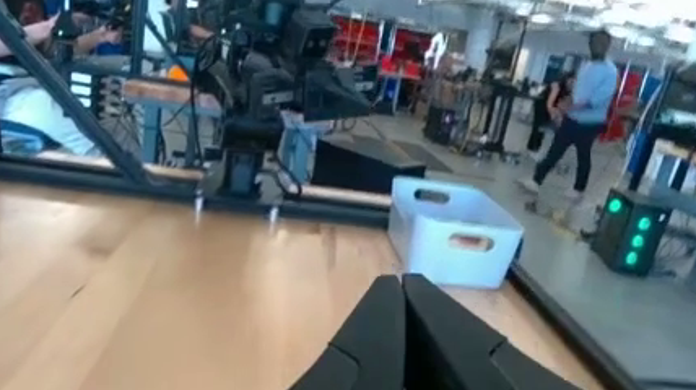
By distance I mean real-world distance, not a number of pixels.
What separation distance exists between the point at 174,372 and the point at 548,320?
0.40 metres

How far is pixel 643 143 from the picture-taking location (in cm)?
374.3

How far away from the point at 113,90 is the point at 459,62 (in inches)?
147.00

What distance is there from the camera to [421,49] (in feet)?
16.50

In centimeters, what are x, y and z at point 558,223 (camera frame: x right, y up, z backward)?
(170.2, -23.2, -424.5)

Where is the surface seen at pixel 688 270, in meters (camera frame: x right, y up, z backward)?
(2.310, -0.514, -3.519)

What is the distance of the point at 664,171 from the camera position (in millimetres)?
3587

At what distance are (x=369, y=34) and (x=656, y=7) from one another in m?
2.54

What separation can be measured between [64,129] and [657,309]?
313.9cm

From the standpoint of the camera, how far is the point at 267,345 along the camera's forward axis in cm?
45.6

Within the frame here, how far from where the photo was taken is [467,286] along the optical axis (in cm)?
64.9

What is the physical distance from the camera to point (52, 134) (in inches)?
88.05

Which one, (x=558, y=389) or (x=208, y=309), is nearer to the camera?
(x=558, y=389)

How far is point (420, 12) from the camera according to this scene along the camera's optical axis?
16.308 ft

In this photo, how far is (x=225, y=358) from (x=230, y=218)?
337 mm

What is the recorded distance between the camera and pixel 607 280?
10.509 ft

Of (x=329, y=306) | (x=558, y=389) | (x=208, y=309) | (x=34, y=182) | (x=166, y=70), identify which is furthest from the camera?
(x=166, y=70)

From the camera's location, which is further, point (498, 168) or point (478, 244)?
point (498, 168)

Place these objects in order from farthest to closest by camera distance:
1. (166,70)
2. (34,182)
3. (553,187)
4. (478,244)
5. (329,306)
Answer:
(553,187)
(166,70)
(34,182)
(478,244)
(329,306)

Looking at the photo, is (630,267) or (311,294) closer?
(311,294)

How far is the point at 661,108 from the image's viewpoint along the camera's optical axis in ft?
12.19

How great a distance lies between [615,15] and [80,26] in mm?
4505

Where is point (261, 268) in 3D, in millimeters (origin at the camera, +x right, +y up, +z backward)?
(-99, -85, -605)
